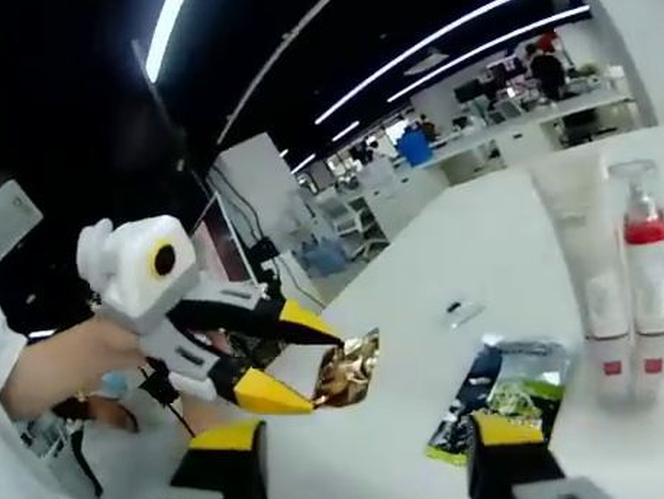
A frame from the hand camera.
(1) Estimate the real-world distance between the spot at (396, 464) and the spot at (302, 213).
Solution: Approximately 4268 millimetres.
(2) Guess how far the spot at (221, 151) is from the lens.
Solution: Its depth is about 4657 millimetres.
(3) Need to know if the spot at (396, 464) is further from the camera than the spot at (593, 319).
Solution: yes
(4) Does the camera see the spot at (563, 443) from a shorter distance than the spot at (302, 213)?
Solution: yes
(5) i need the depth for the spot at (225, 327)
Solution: It's about 228 millimetres away.
